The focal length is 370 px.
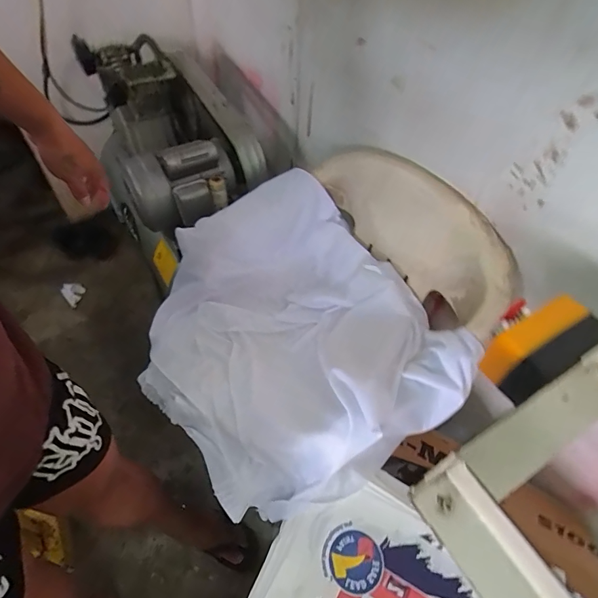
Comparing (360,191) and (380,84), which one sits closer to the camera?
(380,84)

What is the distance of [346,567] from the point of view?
53.3cm

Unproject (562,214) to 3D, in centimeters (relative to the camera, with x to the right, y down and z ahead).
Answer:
(36.9, -11.9, 52.5)

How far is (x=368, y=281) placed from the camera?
78.5 cm

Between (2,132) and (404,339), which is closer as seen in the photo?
(404,339)

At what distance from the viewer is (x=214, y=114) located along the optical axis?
994 mm

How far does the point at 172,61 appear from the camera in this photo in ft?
3.422

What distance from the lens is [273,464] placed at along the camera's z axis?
611 mm

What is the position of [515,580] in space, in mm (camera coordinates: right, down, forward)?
(187, 243, 324)

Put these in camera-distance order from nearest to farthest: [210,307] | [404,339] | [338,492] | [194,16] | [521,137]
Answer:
[521,137], [338,492], [404,339], [210,307], [194,16]

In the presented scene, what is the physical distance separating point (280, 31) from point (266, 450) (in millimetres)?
974

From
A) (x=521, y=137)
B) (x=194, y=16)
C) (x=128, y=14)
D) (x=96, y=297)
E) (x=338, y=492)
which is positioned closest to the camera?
(x=521, y=137)

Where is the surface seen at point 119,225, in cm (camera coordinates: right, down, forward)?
(-82.9, -34.1, 173.3)

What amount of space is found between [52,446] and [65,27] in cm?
130.2

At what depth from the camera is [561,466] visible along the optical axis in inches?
26.62

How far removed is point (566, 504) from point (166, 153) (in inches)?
43.98

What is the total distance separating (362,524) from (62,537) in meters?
0.790

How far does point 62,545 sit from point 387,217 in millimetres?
1080

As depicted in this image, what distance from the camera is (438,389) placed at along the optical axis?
0.582m

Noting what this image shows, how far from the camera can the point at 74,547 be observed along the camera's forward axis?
90.9cm

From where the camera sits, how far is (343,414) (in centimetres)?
56.8

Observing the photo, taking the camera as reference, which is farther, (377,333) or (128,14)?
(128,14)

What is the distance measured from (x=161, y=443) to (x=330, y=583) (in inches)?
30.01
